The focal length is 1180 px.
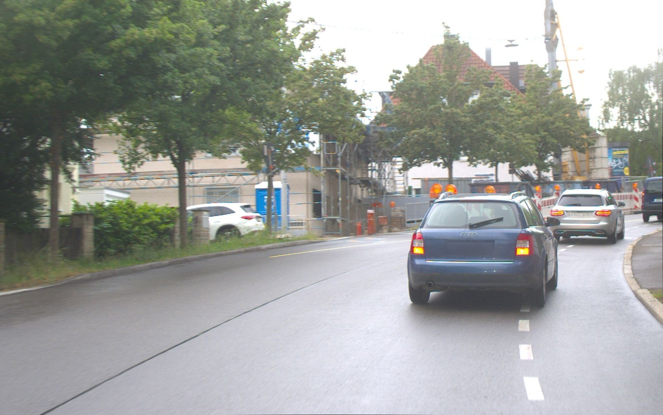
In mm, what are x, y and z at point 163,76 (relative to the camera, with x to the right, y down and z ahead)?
(-3087, -2346, 22052)

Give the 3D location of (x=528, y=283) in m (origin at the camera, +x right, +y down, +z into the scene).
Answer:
(2.31, 0.93, 13.78)

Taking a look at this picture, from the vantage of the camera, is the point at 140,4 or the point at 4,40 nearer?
the point at 4,40

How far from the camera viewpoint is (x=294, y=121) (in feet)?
115

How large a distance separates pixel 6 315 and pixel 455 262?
18.8 ft

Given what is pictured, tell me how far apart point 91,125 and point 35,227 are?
3.18 metres

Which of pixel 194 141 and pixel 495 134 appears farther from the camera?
pixel 495 134

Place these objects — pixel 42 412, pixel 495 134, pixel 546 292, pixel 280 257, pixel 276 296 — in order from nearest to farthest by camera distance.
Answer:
pixel 42 412, pixel 546 292, pixel 276 296, pixel 280 257, pixel 495 134

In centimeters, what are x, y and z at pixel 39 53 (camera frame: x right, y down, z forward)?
(-492, -252, 2011)

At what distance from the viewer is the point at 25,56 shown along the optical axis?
65.1ft

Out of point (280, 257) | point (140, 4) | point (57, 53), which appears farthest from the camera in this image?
point (280, 257)

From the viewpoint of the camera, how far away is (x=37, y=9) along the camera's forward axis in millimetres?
19936

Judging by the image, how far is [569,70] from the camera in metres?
61.9

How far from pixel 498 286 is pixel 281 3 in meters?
17.6

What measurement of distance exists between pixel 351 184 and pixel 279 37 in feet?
96.7

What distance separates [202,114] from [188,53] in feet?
16.6

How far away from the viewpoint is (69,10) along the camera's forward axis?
19.6 m

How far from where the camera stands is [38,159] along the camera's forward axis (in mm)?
24556

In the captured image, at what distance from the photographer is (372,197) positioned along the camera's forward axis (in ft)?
189

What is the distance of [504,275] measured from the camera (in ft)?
45.4

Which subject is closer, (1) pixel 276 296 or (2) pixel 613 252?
(1) pixel 276 296

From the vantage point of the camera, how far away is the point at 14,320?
47.0 ft

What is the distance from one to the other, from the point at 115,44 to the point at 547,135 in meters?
37.5
